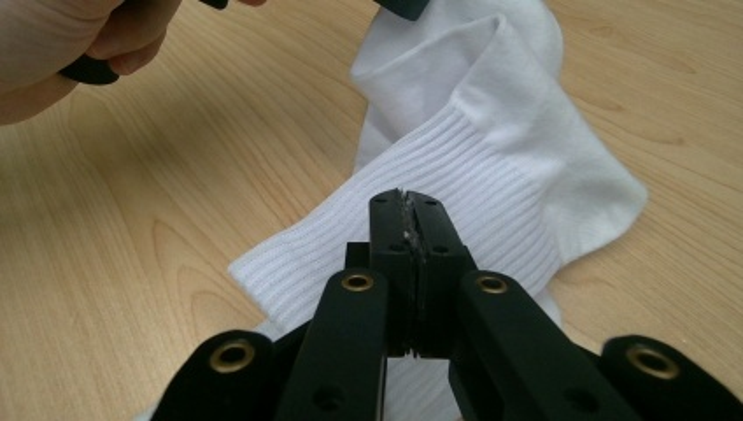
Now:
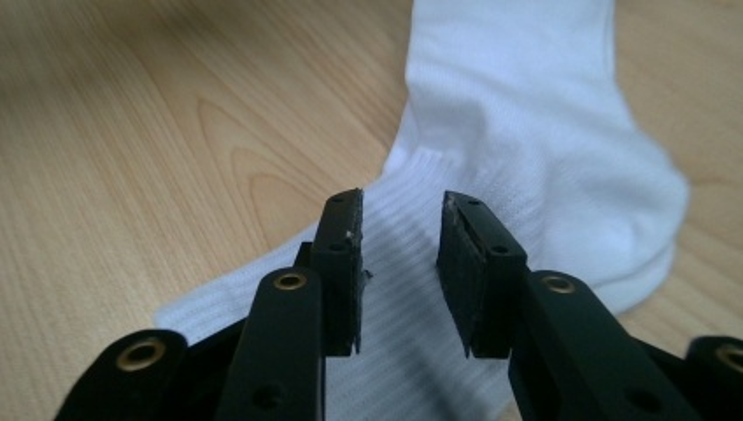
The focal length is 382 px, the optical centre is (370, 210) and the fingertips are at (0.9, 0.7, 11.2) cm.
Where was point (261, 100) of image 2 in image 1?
[207, 219]
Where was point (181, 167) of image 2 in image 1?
[134, 287]
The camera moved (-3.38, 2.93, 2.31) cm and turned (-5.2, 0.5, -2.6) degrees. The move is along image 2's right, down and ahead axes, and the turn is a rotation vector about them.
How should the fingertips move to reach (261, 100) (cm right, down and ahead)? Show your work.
Match in image 1: (207, 219)
Lens distortion: small
Corrected for the turn = (207, 219) rotated by (5.2, -0.5, 2.6) degrees = (203, 177)
Parallax in y = 177 - 100 = 77 px
Pixels from centre = 177 - 210 = -33 px
Depth = (focal length * move down - pixels from centre * move ahead) / parallax = (382 * 2.93 - (-33) * 2.31) / 77 = (1119.26 - (-76.23)) / 77 = 1195.49 / 77 = 15.5 cm
Right of the camera = (x - centre x) * depth / focal length = (261 - 370) * 15.5 / 382 = -4.4 cm
Down from the camera = (y - centre y) * depth / focal length = (100 - 210) * 15.5 / 382 = -4.5 cm
Offset = (right, down, depth) - fingertips = (-4.4, -4.5, 15.5) - (0.9, 0.7, 11.2) = (-5.3, -5.2, 4.3) cm
Is that point where the fingertips would close? no
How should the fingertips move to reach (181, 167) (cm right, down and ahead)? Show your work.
Match in image 1: (134, 287)
Lens distortion: small
Corrected for the turn = (134, 287) rotated by (5.2, -0.5, 2.6) degrees = (130, 241)
Parallax in y = 241 - 167 = 74 px
Pixels from centre = 241 - 210 = 31 px
Depth = (focal length * move down - pixels from centre * move ahead) / parallax = (382 * 2.93 - 31 * 2.31) / 74 = (1119.26 - 71.61) / 74 = 1047.65 / 74 = 14.2 cm
Right of the camera = (x - centre x) * depth / focal length = (181 - 370) * 14.2 / 382 = -7.0 cm
Down from the camera = (y - centre y) * depth / focal length = (167 - 210) * 14.2 / 382 = -1.6 cm
Offset = (right, down, depth) - fingertips = (-7.0, -1.6, 14.2) - (0.9, 0.7, 11.2) = (-7.9, -2.3, 3.0) cm
Is that point where the fingertips would close? no
